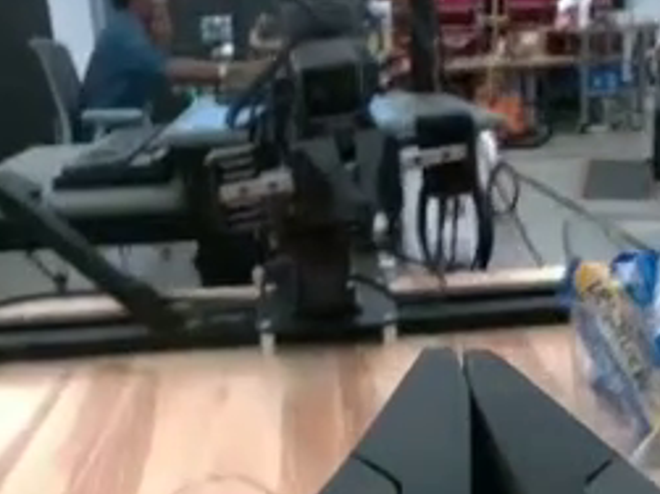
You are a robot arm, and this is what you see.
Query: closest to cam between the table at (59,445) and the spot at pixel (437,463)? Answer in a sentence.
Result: The spot at pixel (437,463) is in front.
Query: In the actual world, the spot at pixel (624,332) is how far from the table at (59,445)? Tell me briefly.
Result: roughly 40 cm
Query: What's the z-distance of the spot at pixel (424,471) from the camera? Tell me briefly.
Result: 7 cm.
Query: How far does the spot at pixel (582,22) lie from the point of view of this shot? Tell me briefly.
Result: About 532 cm.
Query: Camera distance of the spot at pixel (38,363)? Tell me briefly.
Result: Approximately 78 cm.
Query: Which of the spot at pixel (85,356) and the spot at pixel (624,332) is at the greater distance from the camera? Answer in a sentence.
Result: The spot at pixel (85,356) lies farther out.
